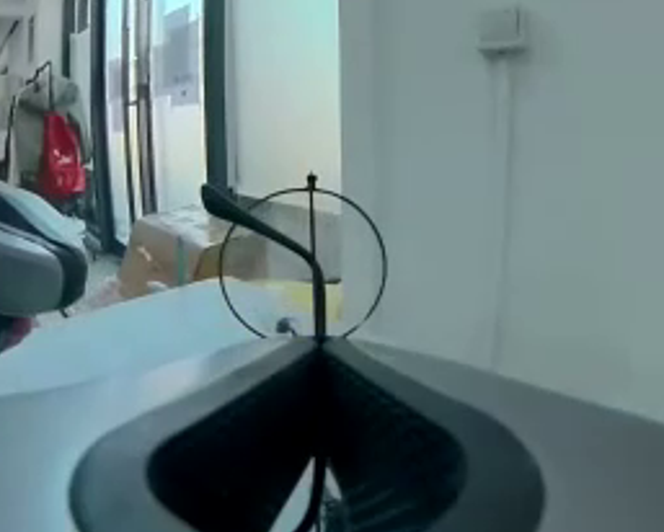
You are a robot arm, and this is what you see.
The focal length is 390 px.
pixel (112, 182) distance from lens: 2.670 m
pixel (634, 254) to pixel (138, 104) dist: 2.490 m
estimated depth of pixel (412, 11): 0.665 m
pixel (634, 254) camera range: 0.575 m
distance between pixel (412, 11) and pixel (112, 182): 2.714 m
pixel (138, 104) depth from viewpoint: 2.105 m
